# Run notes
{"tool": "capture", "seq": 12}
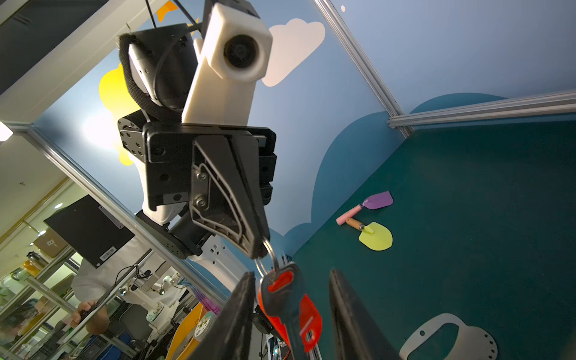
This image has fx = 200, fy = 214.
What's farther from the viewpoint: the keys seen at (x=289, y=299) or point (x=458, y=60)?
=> point (x=458, y=60)
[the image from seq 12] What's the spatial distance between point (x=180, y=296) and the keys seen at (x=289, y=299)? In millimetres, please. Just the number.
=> 1538
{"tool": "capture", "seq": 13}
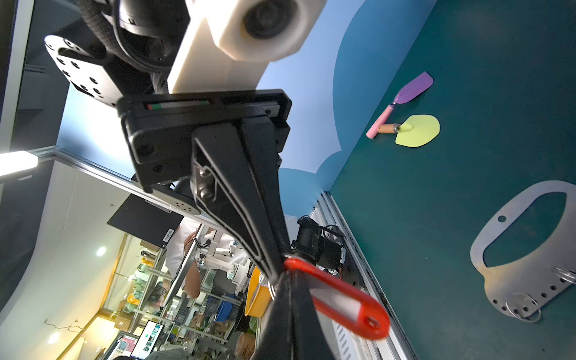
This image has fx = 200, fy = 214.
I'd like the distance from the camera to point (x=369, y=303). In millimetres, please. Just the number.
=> 78
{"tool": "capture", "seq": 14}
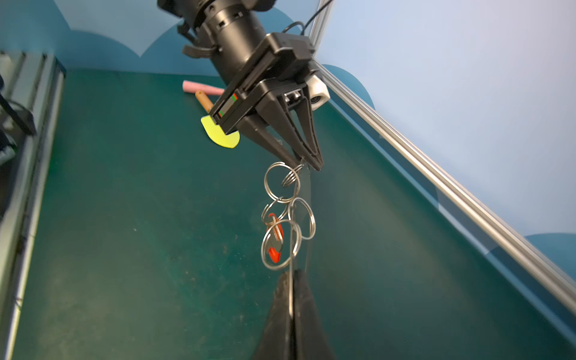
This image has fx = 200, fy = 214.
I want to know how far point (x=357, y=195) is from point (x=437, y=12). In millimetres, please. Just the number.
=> 452
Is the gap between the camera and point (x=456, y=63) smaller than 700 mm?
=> yep
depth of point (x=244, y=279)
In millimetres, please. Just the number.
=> 279
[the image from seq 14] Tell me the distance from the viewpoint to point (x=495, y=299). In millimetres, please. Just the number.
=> 390
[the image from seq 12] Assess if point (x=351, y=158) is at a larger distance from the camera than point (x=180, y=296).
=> nope
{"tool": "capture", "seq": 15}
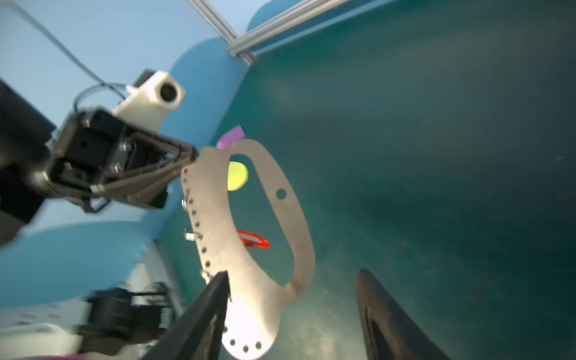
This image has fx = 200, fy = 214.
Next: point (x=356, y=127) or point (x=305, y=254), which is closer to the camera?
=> point (x=305, y=254)
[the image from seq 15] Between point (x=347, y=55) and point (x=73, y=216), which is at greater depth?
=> point (x=73, y=216)
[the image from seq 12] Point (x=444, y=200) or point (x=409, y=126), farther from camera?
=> point (x=409, y=126)
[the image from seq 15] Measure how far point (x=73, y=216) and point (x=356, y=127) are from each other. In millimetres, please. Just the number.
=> 761
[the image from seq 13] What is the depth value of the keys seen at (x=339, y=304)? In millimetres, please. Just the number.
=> 82
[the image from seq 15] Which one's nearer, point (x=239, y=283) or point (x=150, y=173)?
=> point (x=239, y=283)
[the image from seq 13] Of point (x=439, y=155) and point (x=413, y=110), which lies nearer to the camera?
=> point (x=439, y=155)
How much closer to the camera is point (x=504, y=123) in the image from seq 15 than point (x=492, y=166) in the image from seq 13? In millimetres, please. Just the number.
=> 57
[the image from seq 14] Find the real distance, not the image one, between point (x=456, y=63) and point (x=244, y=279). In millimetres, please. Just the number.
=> 612
